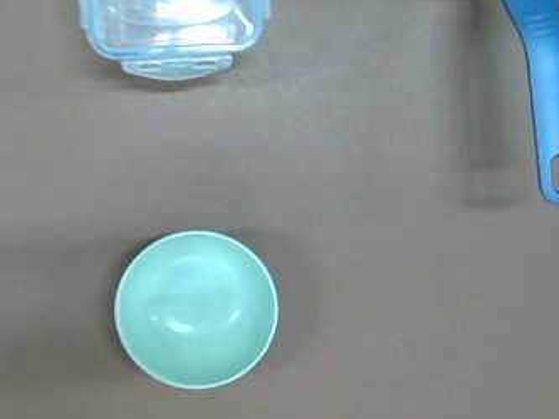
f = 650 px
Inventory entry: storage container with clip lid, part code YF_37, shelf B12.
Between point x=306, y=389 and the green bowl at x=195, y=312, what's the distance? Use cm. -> Straight line: 12.8 centimeters.
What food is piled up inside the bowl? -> None, the bowl is empty.
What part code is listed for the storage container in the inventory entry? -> The part code listed for the storage container is YF_37.
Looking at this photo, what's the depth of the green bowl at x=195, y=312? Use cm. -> Estimated at 57.5 centimeters.
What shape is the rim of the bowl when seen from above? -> Round
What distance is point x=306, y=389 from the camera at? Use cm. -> I'd estimate 60.2 centimeters.
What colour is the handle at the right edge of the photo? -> Blue
